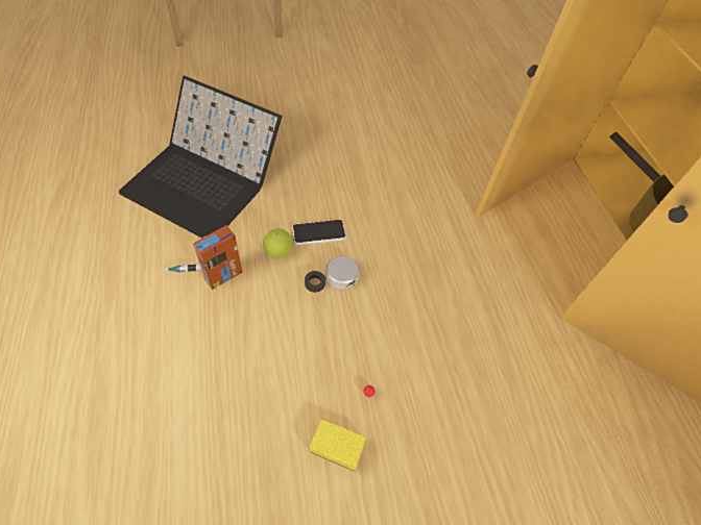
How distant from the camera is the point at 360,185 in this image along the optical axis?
1.480 m

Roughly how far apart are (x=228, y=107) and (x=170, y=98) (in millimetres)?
386

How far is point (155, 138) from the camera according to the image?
1.544 m

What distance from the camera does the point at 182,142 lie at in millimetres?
1494

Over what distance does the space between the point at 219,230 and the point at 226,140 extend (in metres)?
0.406

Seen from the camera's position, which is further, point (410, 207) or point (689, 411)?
point (410, 207)

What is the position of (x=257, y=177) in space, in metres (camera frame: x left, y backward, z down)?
(0.273, -1.431, -0.249)

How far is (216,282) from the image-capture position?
4.041 feet

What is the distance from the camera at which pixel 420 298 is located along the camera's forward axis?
4.179ft

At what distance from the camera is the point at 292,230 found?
1364mm

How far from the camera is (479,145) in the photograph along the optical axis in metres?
1.611

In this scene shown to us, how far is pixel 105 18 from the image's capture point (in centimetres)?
191.7

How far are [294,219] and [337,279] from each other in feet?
0.831

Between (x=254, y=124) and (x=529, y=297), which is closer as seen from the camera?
(x=529, y=297)

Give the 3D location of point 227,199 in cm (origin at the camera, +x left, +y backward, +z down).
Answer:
(35.2, -140.1, -18.2)

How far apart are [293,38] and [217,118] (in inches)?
26.28

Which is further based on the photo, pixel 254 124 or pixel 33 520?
pixel 254 124
